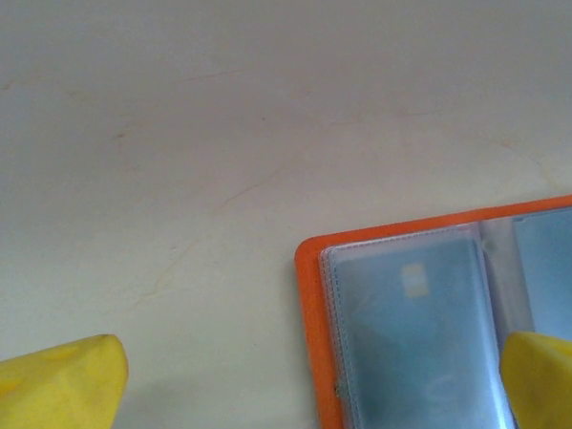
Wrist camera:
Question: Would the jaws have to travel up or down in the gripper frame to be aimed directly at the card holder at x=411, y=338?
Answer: down

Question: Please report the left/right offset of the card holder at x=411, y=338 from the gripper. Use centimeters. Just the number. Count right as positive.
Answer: 3.6

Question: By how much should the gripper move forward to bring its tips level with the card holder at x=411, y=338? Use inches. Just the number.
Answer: 1.2

